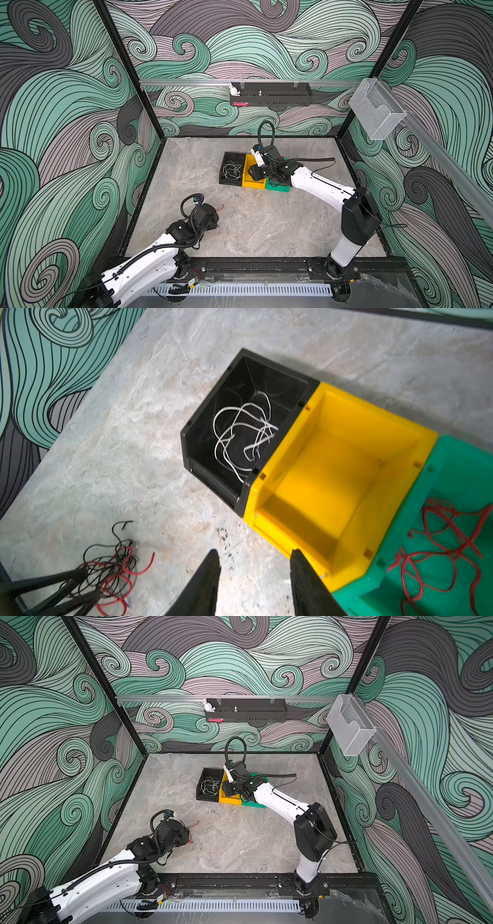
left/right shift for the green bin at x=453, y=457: Right 0.182 m
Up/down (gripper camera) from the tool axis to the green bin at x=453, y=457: Up
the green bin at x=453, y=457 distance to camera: 0.156 m
